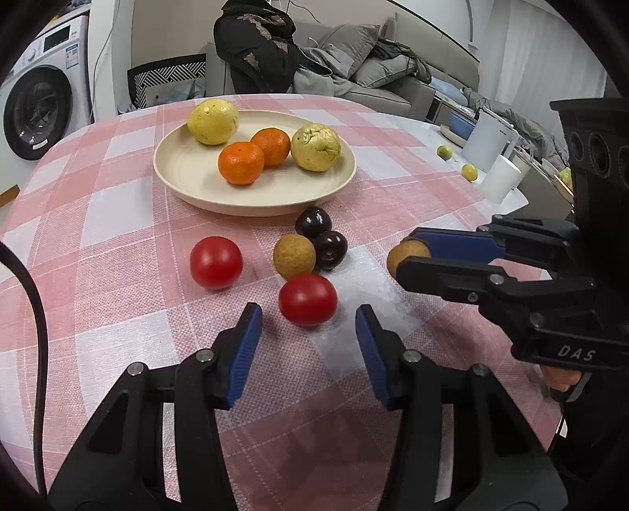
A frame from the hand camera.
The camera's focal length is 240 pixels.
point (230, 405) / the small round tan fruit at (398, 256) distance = 10.1 cm
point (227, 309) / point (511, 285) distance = 14.6 cm
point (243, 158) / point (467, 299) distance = 17.8 cm
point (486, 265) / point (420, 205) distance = 17.0 cm
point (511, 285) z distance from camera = 7.5 cm
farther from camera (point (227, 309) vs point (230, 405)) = point (227, 309)
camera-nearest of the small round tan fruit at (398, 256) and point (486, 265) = point (486, 265)
